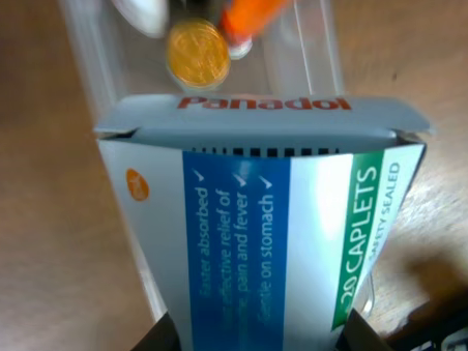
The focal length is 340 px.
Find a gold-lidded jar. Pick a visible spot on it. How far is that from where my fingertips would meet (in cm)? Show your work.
Where the fingertips would meet: pixel (261, 297), depth ≈ 9.5 cm
Gold-lidded jar: pixel (198, 53), depth ≈ 22.1 cm
Ahead = object depth − fingertip depth = 22.1 − 9.5 = 12.6 cm
Right of the fingertips ≈ -4.3 cm
Down from the fingertips ≈ -11.6 cm
Total distance = √(ahead² + right² + down²) = √(12.6² + (-4.3)² + (-11.6)²) = 17.7 cm
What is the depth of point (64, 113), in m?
0.255
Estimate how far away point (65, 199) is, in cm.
26.3
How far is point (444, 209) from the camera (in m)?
0.350
